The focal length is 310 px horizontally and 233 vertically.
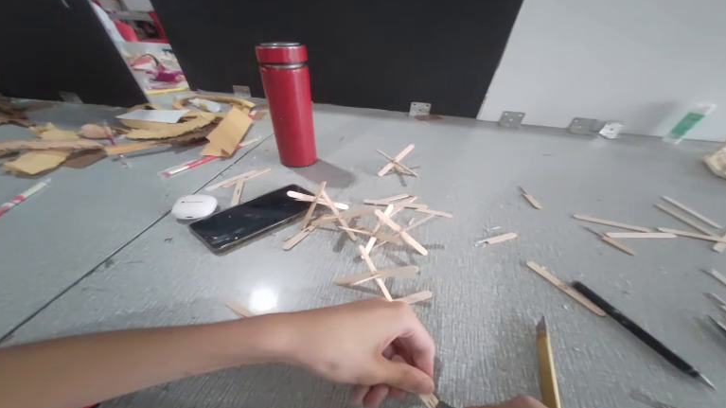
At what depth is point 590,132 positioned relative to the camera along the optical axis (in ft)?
2.421

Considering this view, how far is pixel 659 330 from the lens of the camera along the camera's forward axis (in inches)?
11.29

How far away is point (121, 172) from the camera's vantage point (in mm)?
499

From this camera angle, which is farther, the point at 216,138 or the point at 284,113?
the point at 216,138

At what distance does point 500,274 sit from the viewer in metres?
0.341

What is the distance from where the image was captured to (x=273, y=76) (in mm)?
418

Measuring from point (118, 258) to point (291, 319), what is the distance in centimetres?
27.0

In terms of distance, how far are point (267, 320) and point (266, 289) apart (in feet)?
0.393

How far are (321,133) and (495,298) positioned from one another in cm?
53.5

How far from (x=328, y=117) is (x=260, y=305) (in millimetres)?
603

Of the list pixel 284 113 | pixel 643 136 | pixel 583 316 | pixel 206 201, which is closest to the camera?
pixel 583 316

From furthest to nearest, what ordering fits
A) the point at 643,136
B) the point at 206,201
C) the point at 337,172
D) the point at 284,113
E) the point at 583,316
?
the point at 643,136 → the point at 337,172 → the point at 284,113 → the point at 206,201 → the point at 583,316

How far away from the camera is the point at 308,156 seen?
0.528 metres

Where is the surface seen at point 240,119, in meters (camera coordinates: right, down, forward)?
(-0.255, -0.230, 0.643)

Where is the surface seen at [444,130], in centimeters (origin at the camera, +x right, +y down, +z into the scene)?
(18.6, -21.9, 71.1)

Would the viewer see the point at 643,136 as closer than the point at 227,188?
No

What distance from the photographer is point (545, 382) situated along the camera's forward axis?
23.7 centimetres

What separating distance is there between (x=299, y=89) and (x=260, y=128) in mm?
261

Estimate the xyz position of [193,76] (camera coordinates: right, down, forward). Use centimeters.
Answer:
(-45.0, -44.7, 83.1)

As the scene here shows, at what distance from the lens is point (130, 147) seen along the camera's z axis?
1.828ft

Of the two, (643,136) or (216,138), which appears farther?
(643,136)

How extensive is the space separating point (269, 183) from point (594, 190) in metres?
0.526

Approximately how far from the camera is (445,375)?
9.56 inches
